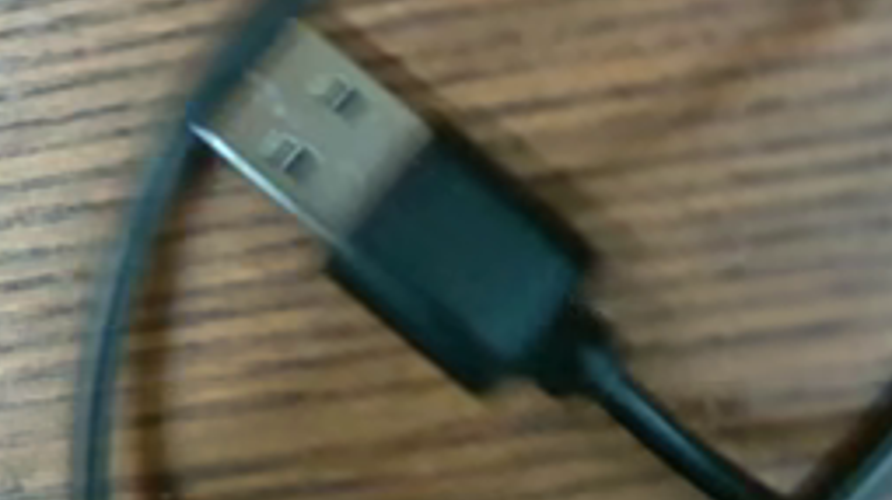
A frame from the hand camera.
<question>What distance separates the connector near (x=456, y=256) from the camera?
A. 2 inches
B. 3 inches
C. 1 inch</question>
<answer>B</answer>
